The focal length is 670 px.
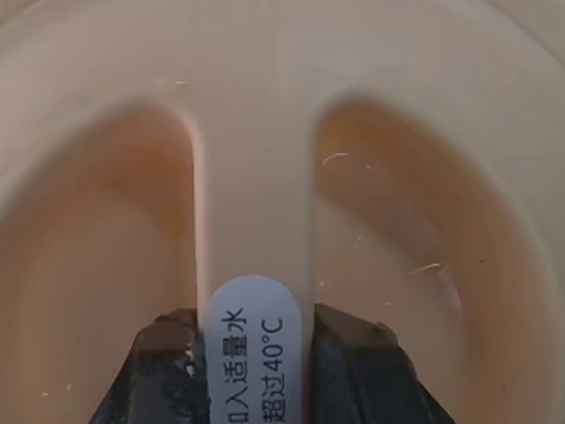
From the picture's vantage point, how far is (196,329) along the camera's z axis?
3.33 inches

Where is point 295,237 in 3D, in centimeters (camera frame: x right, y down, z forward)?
(0.1, 0.3, 8.9)

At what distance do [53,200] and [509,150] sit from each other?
2.59 inches

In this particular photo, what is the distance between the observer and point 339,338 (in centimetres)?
8.5

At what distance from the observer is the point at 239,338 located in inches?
3.38

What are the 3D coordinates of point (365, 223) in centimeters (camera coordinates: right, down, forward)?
(1.3, 0.2, 11.1)

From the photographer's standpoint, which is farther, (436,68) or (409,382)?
(436,68)

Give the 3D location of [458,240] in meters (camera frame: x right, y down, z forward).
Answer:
(0.027, 0.005, 0.108)

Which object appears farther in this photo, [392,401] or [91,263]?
[91,263]

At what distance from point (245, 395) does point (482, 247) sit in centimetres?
4.3

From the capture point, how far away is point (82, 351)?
0.10 meters

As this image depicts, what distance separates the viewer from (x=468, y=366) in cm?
11.1

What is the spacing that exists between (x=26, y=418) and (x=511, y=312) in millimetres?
75

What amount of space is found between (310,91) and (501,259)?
3.8 centimetres

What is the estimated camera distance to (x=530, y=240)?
0.10 m

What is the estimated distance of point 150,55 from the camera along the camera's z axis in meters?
0.09

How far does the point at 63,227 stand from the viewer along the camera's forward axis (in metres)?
0.10

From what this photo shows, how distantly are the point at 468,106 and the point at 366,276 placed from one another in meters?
0.03

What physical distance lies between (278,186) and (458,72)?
0.03 meters

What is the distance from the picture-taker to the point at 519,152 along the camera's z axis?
3.97 inches
